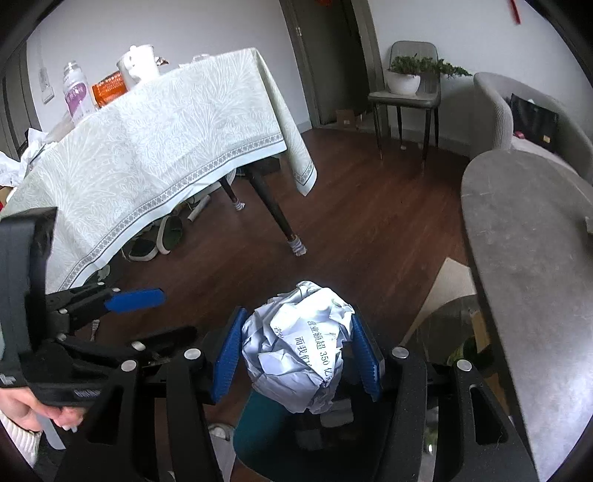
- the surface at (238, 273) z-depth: 88 cm
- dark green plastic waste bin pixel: (259, 419)
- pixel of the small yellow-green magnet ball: no small yellow-green magnet ball in this image
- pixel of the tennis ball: not in view
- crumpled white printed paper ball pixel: (296, 344)
